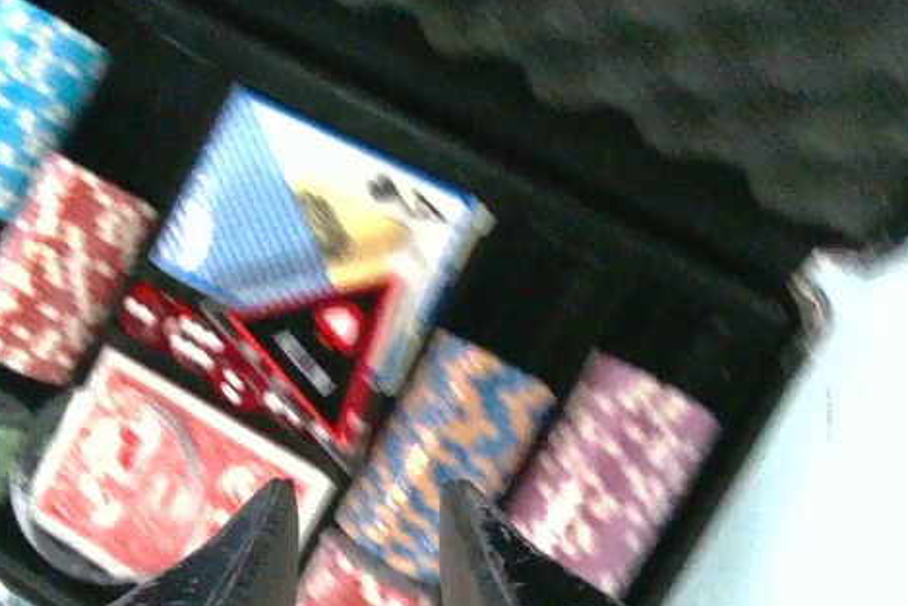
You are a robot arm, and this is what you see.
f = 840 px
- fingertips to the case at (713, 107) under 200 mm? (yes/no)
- Yes
